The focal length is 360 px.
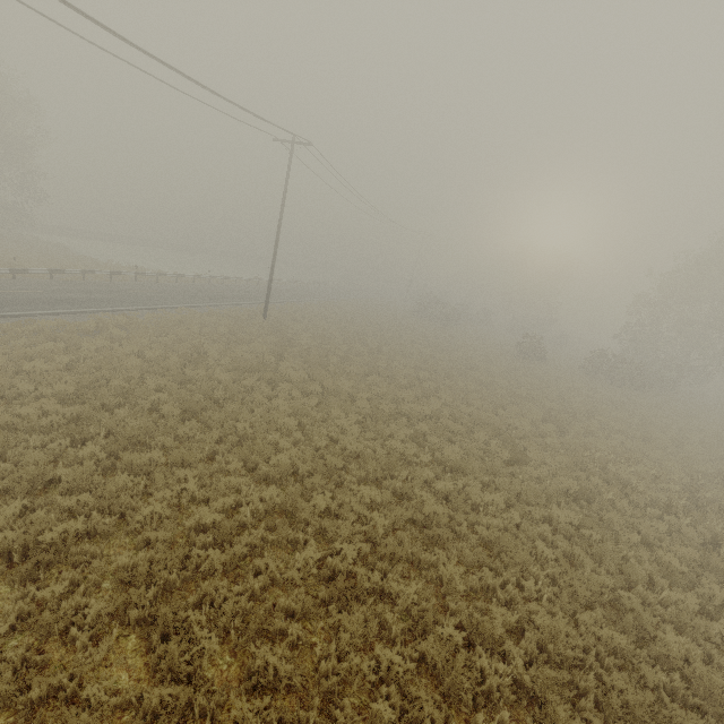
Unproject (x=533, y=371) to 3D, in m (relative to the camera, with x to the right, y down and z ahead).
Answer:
(13.91, 0.78, 29.39)

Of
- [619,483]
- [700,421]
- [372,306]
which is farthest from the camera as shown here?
[372,306]

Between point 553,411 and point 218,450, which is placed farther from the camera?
point 553,411

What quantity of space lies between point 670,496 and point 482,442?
6590 millimetres

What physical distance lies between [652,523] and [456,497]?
6.68m

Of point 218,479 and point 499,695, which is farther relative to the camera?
point 218,479

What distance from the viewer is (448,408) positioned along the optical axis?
16.8 metres

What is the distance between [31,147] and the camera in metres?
31.6

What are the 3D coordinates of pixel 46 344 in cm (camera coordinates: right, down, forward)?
(-1172, -65, 1346)

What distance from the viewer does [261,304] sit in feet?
106

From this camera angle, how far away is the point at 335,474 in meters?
10.3

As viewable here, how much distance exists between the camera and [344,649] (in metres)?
5.66

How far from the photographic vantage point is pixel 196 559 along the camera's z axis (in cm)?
664

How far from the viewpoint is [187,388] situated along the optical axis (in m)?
13.3

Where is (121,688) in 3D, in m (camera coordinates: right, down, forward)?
(-3.22, 4.38, 4.86)

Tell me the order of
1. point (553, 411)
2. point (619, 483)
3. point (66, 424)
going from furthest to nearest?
point (553, 411) → point (619, 483) → point (66, 424)

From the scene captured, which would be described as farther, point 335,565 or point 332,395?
point 332,395

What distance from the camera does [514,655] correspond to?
6.30 metres
